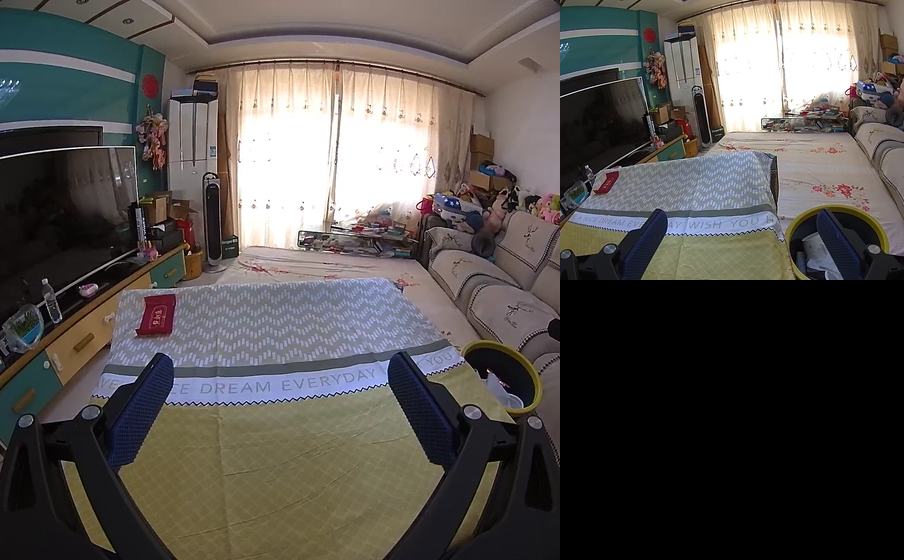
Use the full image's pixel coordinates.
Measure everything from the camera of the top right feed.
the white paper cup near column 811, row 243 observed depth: 0.3 m.
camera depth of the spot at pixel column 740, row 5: 2.3 m.
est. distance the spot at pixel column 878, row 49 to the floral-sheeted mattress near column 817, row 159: 2.1 m.
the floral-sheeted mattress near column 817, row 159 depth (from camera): 1.6 m.
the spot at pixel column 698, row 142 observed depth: 2.7 m.
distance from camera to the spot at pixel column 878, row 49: 1.8 m.
